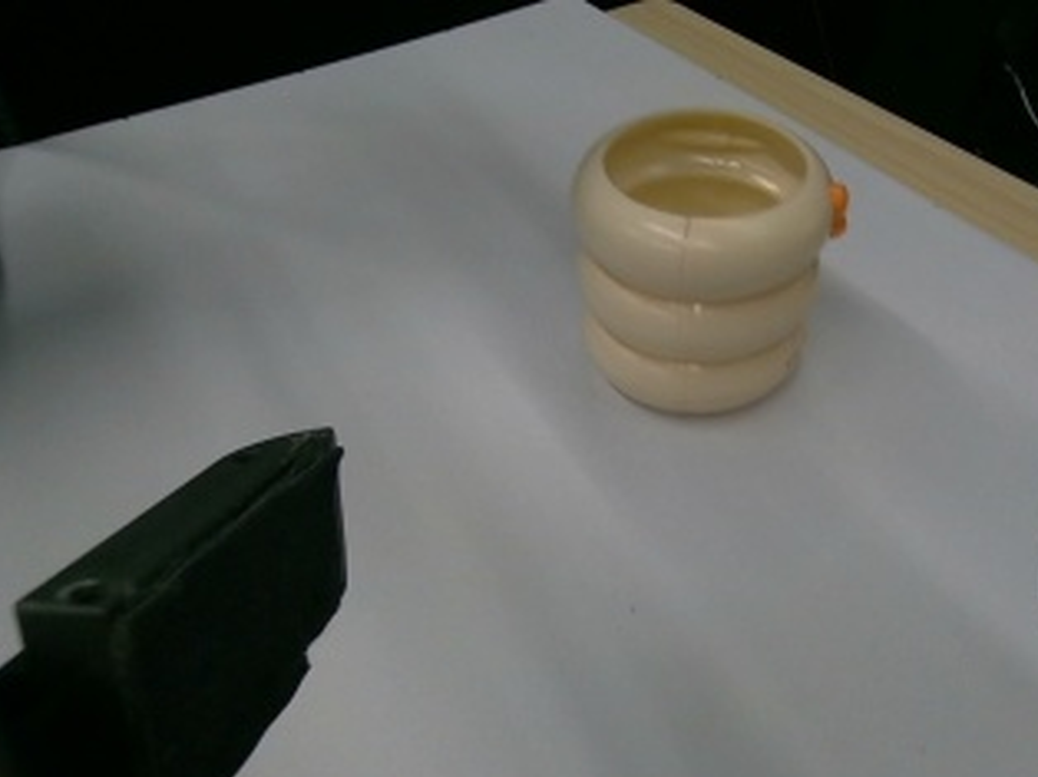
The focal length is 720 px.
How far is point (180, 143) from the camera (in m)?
0.49
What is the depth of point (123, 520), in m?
0.29
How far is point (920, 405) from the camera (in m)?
0.32
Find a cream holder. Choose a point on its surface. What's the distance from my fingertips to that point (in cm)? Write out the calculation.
Where the fingertips would meet: at (677, 438), depth ≈ 11.2 cm
Cream holder: at (705, 193), depth ≈ 32.0 cm
Ahead = object depth - fingertip depth = 32.0 - 11.2 = 20.8 cm
Right of the fingertips ≈ 2.9 cm
Down from the fingertips ≈ -9.7 cm
Total distance = sqrt(ahead^2 + right^2 + down^2) = sqrt(20.8^2 + 2.9^2 + (-9.7)^2) = 23.1 cm
